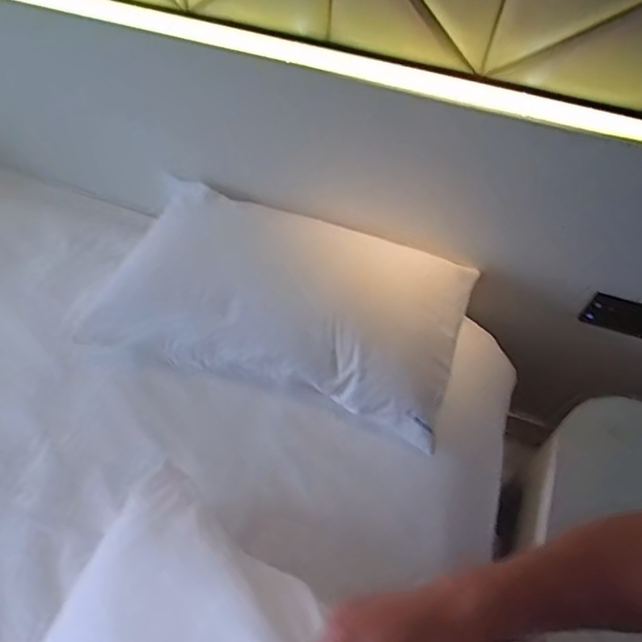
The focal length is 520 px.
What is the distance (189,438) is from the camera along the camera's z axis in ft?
3.160

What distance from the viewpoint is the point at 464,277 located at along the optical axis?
3.737ft

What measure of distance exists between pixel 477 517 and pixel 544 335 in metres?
0.591

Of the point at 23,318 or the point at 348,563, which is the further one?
the point at 23,318

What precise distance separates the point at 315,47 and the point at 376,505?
3.005 feet

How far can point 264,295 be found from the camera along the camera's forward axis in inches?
38.46

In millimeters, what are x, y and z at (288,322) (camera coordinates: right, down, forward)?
(-62, 2, 979)

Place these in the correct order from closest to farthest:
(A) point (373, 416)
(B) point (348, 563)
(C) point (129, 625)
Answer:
(C) point (129, 625) < (B) point (348, 563) < (A) point (373, 416)

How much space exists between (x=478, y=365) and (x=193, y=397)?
0.585 metres

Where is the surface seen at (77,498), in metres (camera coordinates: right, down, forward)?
(-0.428, 0.312, 0.905)

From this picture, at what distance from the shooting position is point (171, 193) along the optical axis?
1268 millimetres

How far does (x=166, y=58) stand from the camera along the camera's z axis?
111.5 cm

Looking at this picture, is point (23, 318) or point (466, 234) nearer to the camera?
point (23, 318)

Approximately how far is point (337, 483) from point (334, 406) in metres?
0.144

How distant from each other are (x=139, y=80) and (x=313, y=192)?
1.540 ft

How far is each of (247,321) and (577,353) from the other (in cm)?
83.8

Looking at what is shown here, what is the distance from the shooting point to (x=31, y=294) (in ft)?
3.697

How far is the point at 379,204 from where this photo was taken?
1.280 m

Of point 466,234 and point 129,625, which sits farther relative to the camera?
point 466,234

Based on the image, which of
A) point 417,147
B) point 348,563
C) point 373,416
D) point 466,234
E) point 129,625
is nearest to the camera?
point 129,625

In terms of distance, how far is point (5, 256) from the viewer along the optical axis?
48.02 inches

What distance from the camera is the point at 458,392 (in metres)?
1.009

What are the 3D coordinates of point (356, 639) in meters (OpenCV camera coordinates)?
(0.023, 0.204, 0.330)
